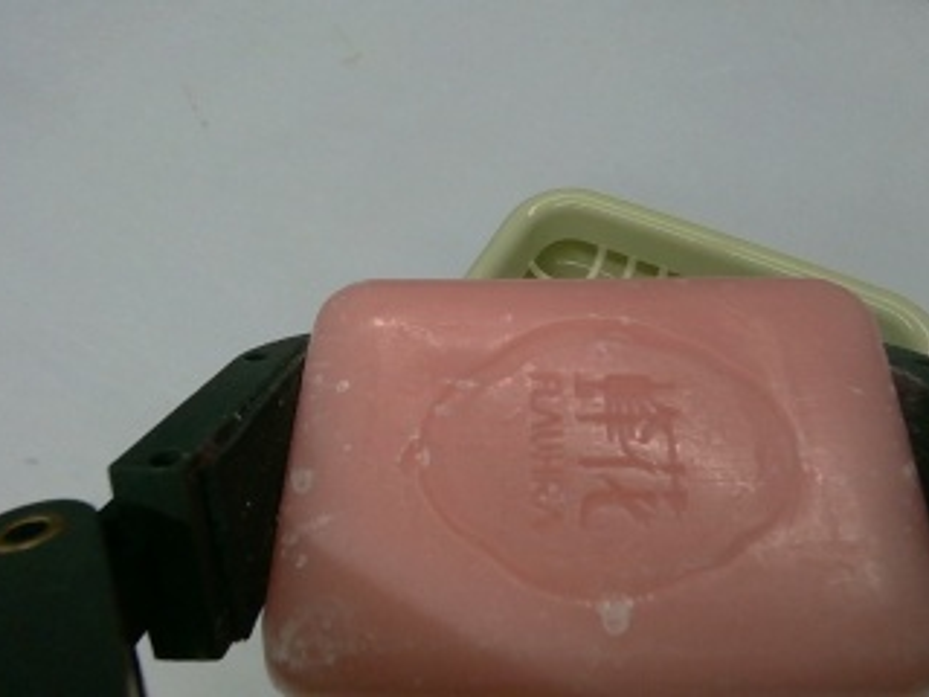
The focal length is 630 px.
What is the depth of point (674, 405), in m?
0.072
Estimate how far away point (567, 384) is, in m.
0.073
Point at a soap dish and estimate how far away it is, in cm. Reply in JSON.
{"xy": [576, 233], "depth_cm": 19.1}
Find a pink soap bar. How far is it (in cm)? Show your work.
Position in the image: (602, 509)
Opposite edges: (285, 487), (918, 487)
Apparent span = 918 - 285 = 633 px
Physical span ≈ 7.1 cm
Distance = focal length × physical span / apparent span = 630 × 7.1 / 633 = 7.1 cm
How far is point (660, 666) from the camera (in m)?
0.060
